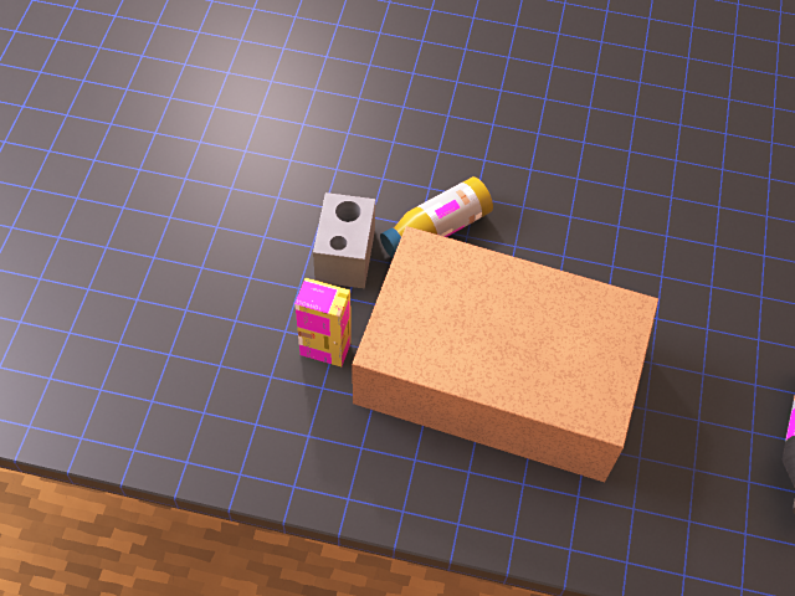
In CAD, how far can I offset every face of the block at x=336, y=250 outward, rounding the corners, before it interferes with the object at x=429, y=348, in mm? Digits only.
32
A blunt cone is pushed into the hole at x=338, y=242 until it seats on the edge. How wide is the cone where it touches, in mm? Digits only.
18
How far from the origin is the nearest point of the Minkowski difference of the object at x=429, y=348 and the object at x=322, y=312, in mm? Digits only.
24
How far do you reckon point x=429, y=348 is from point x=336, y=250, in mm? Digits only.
160
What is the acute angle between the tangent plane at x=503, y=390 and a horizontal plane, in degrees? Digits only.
0
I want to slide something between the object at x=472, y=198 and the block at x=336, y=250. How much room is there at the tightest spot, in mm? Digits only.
8
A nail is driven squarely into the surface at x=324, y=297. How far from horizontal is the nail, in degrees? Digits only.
90
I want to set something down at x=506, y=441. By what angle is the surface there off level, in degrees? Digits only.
90
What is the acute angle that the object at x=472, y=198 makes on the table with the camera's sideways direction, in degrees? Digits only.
34
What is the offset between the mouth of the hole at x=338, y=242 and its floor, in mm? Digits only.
15
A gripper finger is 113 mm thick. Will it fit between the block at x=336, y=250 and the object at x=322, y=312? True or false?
false
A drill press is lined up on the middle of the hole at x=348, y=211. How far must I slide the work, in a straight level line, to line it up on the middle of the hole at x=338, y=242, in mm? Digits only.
40
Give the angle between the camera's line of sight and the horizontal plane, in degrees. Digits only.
60
